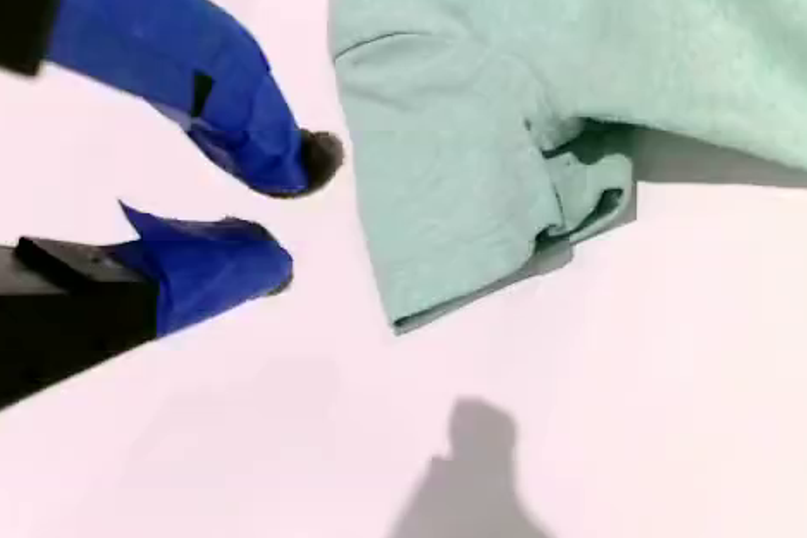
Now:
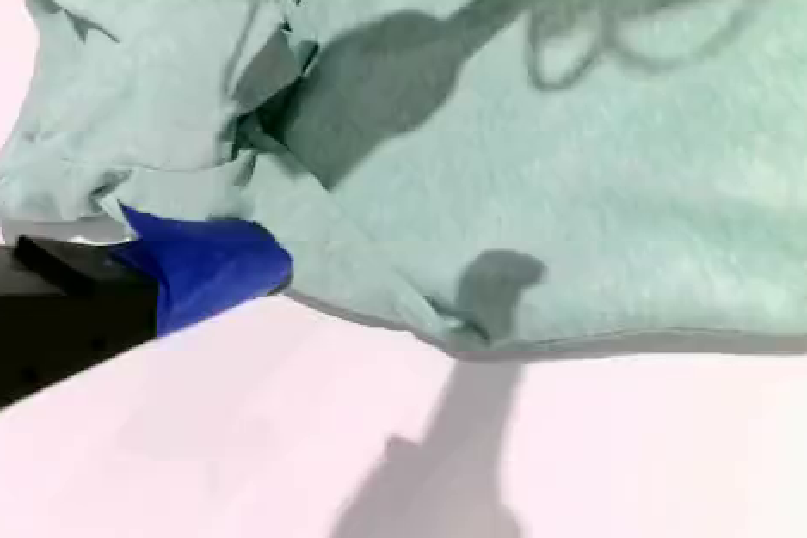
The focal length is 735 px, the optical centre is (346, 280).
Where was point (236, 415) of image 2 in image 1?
[668, 264]
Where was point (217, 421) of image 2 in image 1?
[635, 272]
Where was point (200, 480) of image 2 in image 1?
[612, 340]
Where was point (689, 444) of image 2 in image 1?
out of view
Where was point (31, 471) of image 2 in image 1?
[359, 318]
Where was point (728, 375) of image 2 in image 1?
out of view
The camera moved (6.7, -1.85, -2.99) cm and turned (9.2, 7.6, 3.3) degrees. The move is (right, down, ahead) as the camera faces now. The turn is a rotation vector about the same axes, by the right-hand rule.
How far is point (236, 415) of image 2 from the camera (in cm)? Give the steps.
Match in image 1: (668, 264)
Lens distortion: too large to triangulate
Depth by eye ≈ 17.4 cm
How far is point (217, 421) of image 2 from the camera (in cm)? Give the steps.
Match in image 1: (635, 272)
Lens distortion: too large to triangulate
Depth by eye ≈ 17.6 cm
